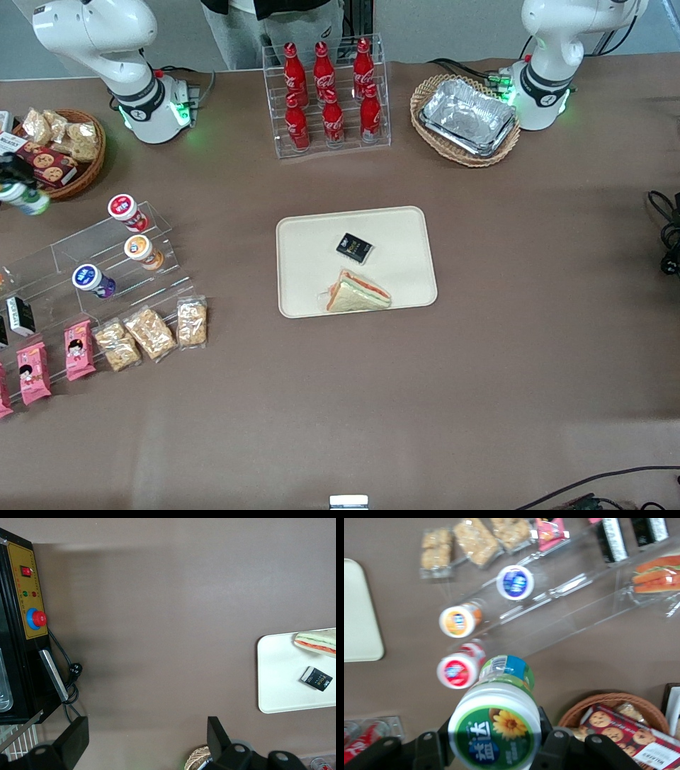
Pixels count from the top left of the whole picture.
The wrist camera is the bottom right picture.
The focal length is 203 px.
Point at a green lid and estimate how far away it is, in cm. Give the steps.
Location: (494, 735)
Edges: (448, 729), (540, 729)
Size in pixels = 540 − 448 = 92 px
Actual size ≈ 5.2 cm
Distance from the camera = focal length × actual size ÷ size in pixels = 203 × 5.2 ÷ 92 = 11.5 cm
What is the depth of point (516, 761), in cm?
11.8
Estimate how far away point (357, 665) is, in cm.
58.1
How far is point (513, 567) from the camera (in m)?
0.320
